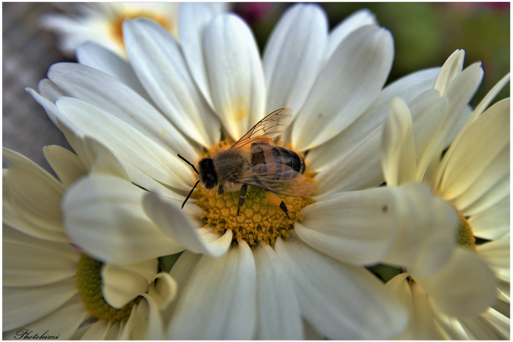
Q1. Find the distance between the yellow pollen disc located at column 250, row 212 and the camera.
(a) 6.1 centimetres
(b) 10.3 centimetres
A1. a

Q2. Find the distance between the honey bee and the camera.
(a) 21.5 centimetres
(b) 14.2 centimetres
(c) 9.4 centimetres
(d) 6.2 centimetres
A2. d

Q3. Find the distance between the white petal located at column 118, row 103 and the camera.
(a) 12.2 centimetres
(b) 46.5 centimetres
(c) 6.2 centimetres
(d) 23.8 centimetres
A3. c

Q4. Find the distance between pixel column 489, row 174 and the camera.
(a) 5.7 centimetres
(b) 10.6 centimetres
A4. a

